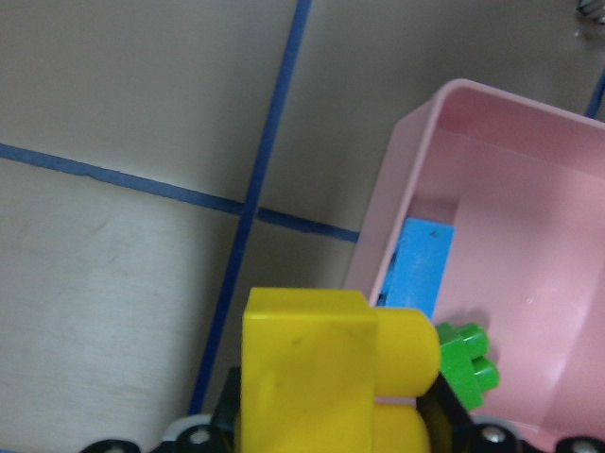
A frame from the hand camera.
> What's the z-distance of the surface at (522,83) from the camera?
~34.5 centimetres
> the depth at the surface at (509,375)?
~37.6 centimetres
> depth from camera for the surface at (462,251)
~35.7 centimetres
